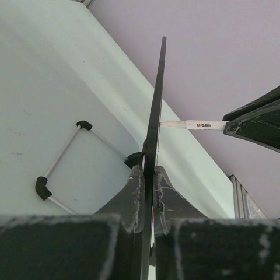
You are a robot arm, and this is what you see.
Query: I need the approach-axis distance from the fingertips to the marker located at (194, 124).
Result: 10.7 cm
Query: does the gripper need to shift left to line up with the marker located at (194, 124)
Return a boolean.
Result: false
